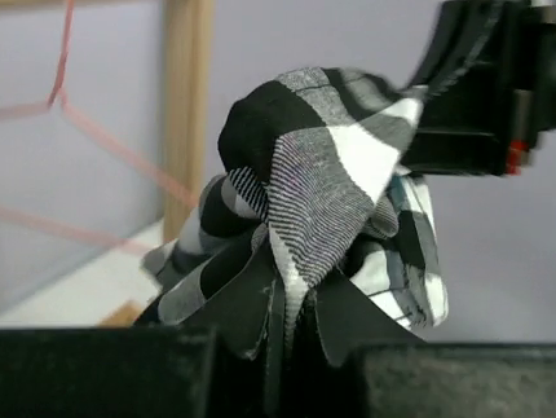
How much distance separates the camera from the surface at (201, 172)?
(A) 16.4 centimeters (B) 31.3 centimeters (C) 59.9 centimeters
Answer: C
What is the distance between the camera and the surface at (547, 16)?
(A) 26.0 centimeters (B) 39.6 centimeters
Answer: A
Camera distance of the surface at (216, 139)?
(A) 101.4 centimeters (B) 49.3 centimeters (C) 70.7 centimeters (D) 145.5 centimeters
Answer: A
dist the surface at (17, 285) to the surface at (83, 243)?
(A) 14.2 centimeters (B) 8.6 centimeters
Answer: A
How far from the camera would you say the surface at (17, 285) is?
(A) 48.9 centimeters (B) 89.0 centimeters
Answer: B
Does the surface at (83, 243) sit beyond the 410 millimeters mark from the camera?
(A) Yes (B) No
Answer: A
